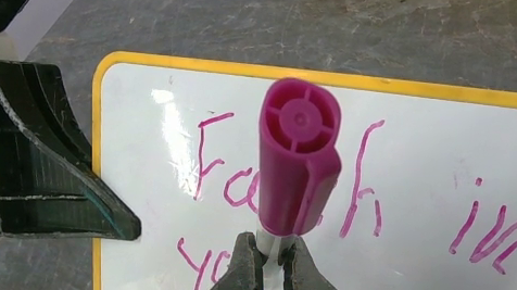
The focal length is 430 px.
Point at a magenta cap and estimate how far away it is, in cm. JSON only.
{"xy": [301, 113], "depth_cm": 6.2}
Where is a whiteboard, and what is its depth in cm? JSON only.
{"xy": [475, 211], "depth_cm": 17.0}
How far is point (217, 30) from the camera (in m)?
0.47
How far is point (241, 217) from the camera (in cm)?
21.6
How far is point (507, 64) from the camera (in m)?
0.33
